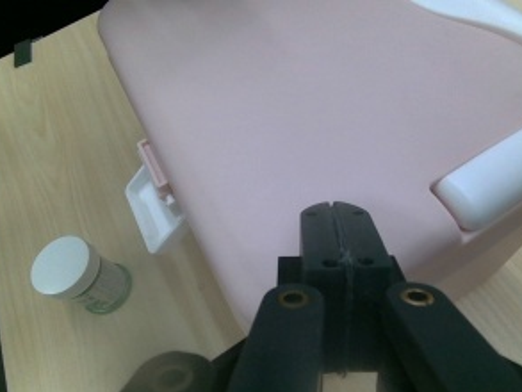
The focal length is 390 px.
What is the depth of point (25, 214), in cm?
34.2
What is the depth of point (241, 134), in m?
0.161
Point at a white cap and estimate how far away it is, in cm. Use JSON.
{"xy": [68, 262], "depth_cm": 24.7}
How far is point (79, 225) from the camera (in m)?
0.327
